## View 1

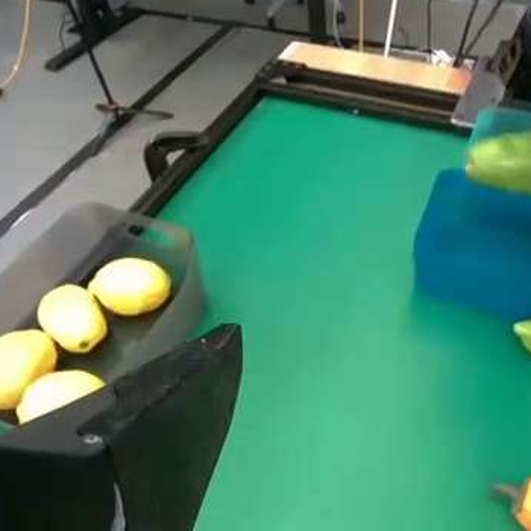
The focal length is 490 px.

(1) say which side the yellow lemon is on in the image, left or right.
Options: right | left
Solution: left
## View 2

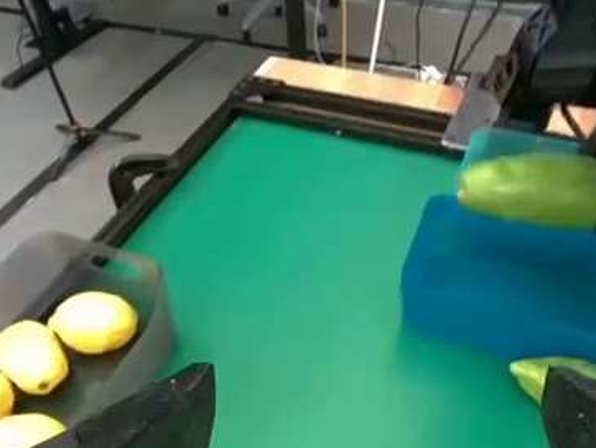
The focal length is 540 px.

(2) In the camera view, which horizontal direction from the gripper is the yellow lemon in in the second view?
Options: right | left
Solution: left
